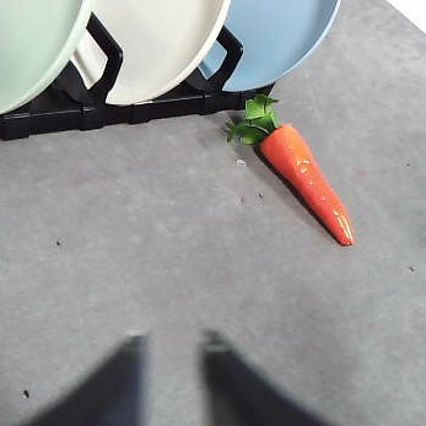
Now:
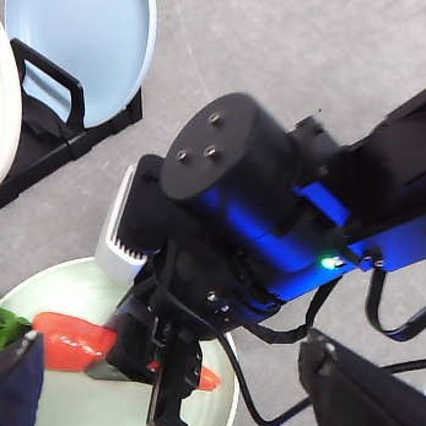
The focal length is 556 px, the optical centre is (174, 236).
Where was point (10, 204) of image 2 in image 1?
[140, 124]
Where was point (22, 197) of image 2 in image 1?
[152, 123]
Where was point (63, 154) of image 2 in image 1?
[195, 104]
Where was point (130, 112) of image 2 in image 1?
[257, 97]
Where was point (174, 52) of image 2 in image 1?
[294, 71]
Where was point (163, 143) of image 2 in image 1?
hidden
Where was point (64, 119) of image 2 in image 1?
[203, 77]
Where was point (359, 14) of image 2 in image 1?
out of view
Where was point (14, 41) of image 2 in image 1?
out of view
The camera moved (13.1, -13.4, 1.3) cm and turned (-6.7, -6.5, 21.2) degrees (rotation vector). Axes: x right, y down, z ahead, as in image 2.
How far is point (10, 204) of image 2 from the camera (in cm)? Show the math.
Match in image 1: (140, 124)
Lens distortion: small
Corrected for the turn = (140, 124) rotated by (6.7, 6.5, -21.2) degrees = (150, 66)
Shift in x = 150 - 10 = 140 px
Pixels from centre = 150 - 174 = -24 px
Depth = (focal length * move right - pixels from centre * move ahead) / shift = (556 * 13.1 - (-24) * 1.3) / 140 = (7283.6 - (-31.2)) / 140 = 7314.8 / 140 = 52.2 cm
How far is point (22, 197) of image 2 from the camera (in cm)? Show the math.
Match in image 1: (152, 123)
Lens distortion: small
Corrected for the turn = (152, 123) rotated by (6.7, 6.5, -21.2) degrees = (161, 60)
Shift in x = 161 - 22 = 139 px
Pixels from centre = 161 - 174 = -13 px
Depth = (focal length * move right - pixels from centre * move ahead) / shift = (556 * 13.1 - (-13) * 1.3) / 139 = (7283.6 - (-16.9)) / 139 = 7300.5 / 139 = 52.5 cm
